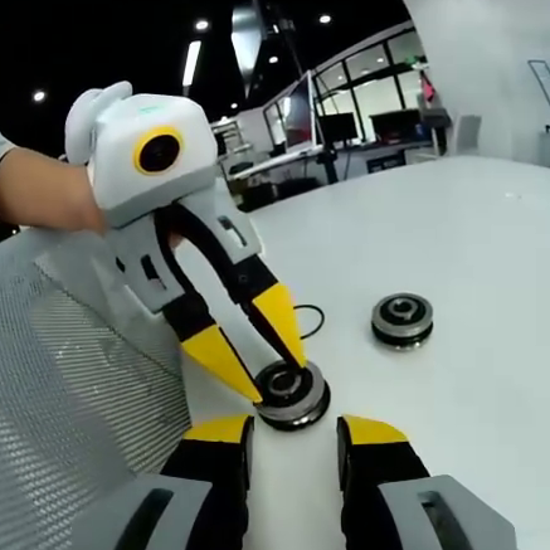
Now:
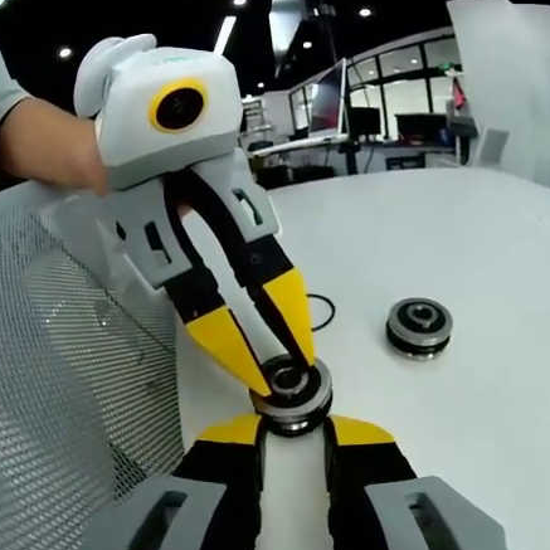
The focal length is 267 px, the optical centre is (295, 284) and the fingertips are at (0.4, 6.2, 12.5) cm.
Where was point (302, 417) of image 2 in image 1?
[298, 415]
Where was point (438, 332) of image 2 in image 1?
[420, 322]
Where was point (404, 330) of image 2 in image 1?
[387, 325]
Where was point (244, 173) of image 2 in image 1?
[226, 200]
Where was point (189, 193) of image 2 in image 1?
[179, 224]
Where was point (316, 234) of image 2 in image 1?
[301, 247]
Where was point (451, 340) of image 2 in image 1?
[434, 327]
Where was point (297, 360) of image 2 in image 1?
[290, 364]
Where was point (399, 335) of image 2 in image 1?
[383, 330]
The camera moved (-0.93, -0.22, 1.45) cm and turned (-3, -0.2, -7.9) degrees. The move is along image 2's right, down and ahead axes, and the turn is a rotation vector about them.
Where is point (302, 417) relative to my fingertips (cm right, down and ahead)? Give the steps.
Same point in image 1: (298, 415)
Lens distortion: large, but it has little effect on this depth
With the camera's turn undone = (298, 415) rotated by (3, 0.2, 7.9) degrees = (282, 397)
Disparity in x = 282 − 302 = -20 px
Pixels from centre = 282 − 295 = -13 px
Depth = (focal length × move right − pixels from centre × move ahead) ÷ disparity = (267 × (-0.93) − (-13) × 1.45) ÷ (-20) = (-248.31 − (-18.85)) ÷ (-20) = -229.46 ÷ (-20) = 11.5 cm
Right of the camera ≈ 0.3 cm
Down from the camera ≈ 6.3 cm
From the fingertips = (right, down, depth) − fingertips = (0.3, 6.3, 11.5) − (0.4, 6.2, 12.5) = (-0.1, 0.1, -1.0) cm
Between the fingers? yes
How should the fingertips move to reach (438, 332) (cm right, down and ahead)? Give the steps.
Same point in image 1: (420, 322)
Lens distortion: too large to triangulate
Depth ≈ 13.6 cm
Right of the camera ≈ 8.2 cm
Down from the camera ≈ 2.8 cm
From the fingertips = (right, down, depth) − fingertips = (8.2, 2.8, 13.6) − (0.4, 6.2, 12.5) = (7.8, -3.4, 1.1) cm
Between the fingers? no
